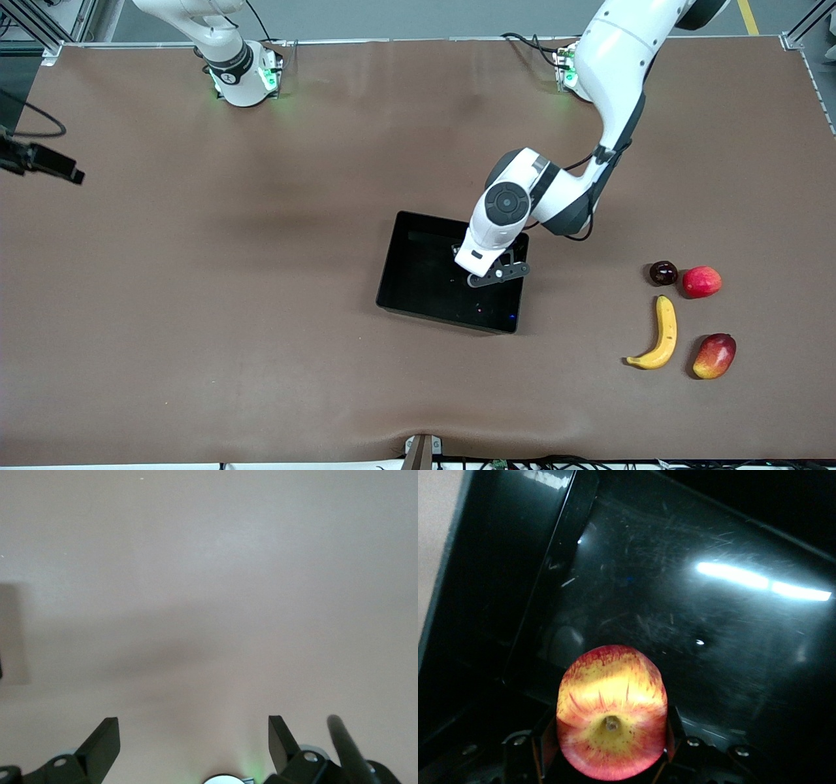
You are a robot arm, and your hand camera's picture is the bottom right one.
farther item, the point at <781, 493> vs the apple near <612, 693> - The point at <781, 493>.
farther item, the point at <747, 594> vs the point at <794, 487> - The point at <747, 594>.
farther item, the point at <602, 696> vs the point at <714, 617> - The point at <714, 617>.
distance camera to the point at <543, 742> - 12.6 centimeters.
